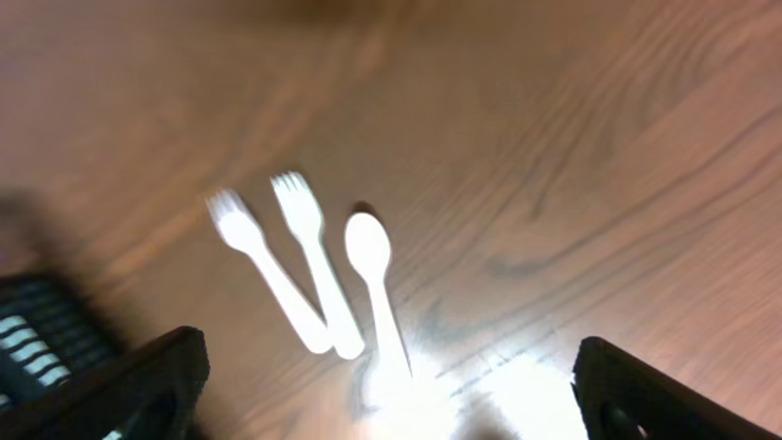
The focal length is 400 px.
Q1. What direction, left or right, puts the gripper in line with the white fork at (237, 226)?
(A) left
(B) right
A1. A

Q2. In the approach direction, what's the distance between the fingertips and the white fork at (237, 226)?
(A) 15.9 centimetres
(B) 22.6 centimetres
A2. B

